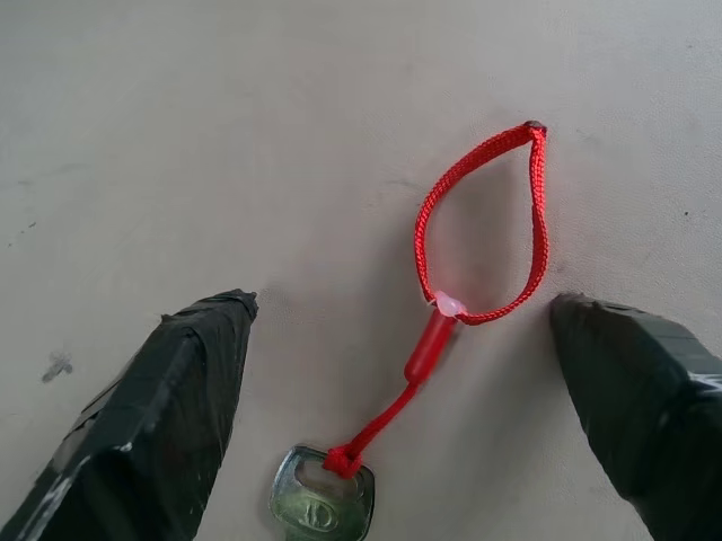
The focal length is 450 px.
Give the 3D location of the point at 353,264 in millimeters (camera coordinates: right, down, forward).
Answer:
(0, -2, 110)

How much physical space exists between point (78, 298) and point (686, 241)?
15.2 centimetres

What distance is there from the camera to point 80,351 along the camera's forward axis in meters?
0.12

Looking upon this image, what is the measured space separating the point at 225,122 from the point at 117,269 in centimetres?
4.9

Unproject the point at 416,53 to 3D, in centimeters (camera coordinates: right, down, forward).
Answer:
(1.7, -5.9, 11.9)

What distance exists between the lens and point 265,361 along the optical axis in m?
0.11

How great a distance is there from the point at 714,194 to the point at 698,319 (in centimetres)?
3.0

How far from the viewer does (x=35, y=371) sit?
0.378 feet

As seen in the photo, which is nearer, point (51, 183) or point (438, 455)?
point (438, 455)

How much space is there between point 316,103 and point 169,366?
0.08m

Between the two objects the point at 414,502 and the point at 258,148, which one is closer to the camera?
the point at 414,502

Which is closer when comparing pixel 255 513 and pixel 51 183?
pixel 255 513

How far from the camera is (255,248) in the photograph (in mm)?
115

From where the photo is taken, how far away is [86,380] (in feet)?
0.37

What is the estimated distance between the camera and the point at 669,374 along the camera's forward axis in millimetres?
63

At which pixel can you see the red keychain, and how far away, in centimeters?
[425,344], 10.1 centimeters

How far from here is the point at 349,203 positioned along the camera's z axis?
0.372 ft

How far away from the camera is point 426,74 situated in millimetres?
118
